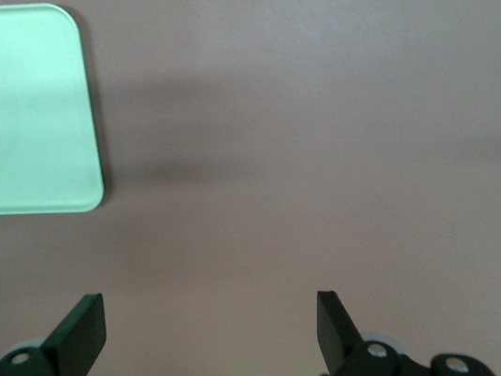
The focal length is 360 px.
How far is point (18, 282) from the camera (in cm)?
54.7
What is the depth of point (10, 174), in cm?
49.2
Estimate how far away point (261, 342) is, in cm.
57.0
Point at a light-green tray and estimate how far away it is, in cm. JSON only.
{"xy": [9, 61], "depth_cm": 44.7}
